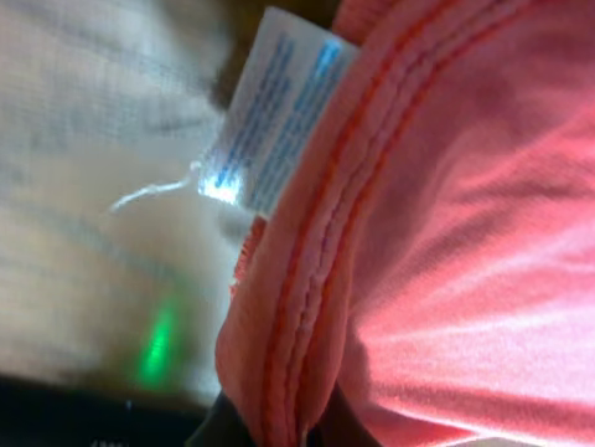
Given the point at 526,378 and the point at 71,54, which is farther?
the point at 526,378

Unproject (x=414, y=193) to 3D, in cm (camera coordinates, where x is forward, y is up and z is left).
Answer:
(8.2, 0.6, -2.3)

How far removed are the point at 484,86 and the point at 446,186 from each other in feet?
0.068

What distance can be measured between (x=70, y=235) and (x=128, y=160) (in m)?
0.035

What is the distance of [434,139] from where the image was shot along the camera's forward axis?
0.245ft

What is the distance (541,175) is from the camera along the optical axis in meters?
0.081

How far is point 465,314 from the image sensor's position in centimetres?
11.2

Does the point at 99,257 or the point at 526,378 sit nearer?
the point at 99,257

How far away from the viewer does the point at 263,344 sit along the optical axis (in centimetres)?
7.3

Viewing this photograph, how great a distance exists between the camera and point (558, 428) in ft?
0.538

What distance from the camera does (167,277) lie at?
4.53 inches

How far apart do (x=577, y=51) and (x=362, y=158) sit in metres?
0.037

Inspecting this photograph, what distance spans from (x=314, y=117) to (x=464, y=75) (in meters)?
0.026

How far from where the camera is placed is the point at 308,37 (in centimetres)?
6.3

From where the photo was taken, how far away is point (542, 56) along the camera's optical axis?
6.6cm

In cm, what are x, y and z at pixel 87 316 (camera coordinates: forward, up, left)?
(13.6, -3.2, 7.3)

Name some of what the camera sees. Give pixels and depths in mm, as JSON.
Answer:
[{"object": "hem", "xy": [303, 286], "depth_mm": 75}, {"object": "white care label", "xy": [270, 112], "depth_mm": 71}]

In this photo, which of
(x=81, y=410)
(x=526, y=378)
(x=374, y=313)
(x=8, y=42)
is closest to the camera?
(x=8, y=42)
